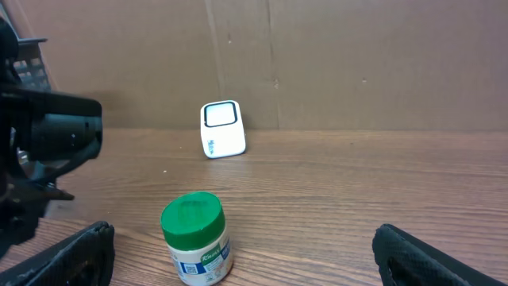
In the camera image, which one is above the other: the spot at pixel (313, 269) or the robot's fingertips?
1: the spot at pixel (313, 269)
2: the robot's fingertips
2: the robot's fingertips
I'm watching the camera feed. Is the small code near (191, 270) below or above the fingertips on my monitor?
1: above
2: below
2: below
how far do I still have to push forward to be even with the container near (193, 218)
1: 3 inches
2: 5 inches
2: 5 inches
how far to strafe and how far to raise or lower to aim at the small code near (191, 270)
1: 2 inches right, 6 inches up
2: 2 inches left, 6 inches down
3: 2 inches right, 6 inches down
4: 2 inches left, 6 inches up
2: 2 inches left, 6 inches down
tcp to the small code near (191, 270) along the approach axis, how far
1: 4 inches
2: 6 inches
1: 4 inches
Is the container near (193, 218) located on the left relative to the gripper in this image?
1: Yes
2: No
1: Yes
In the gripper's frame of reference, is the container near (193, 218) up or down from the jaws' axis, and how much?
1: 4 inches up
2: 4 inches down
2: 4 inches down
